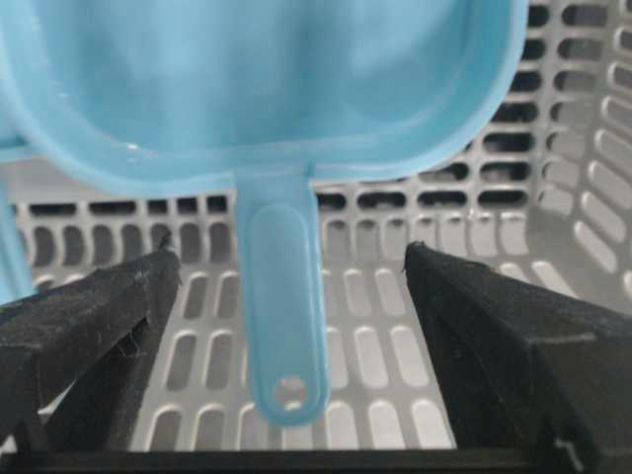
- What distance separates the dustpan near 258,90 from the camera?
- Around 0.205 metres.
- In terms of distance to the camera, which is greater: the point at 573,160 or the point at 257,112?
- The point at 573,160.
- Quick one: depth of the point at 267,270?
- Around 0.197 metres.
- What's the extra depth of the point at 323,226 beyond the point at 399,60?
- Around 0.111 metres.
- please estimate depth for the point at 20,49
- Around 0.180 metres.
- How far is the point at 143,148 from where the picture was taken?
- Around 0.202 metres.
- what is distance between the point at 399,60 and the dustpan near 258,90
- Around 0.046 metres.
